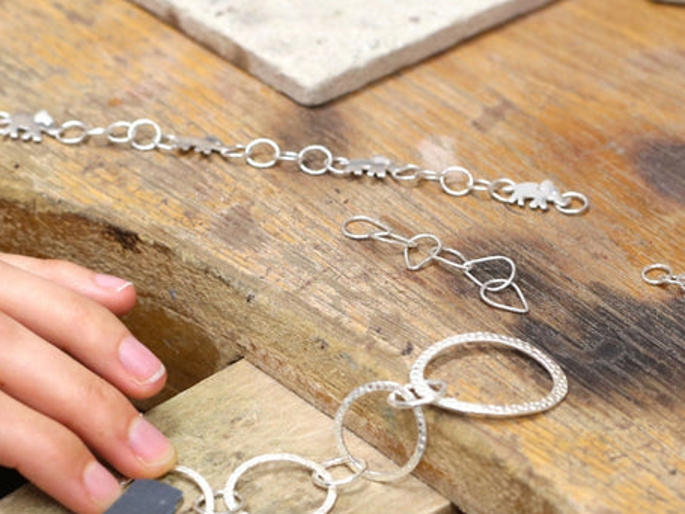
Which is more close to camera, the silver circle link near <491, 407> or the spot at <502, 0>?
the silver circle link near <491, 407>
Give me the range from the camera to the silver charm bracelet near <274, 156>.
about 470mm
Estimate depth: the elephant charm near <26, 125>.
about 472mm
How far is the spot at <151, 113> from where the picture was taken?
about 487mm
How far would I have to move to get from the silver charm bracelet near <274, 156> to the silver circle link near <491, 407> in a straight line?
about 124mm
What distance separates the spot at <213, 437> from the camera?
about 405mm
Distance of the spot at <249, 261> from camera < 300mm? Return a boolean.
false
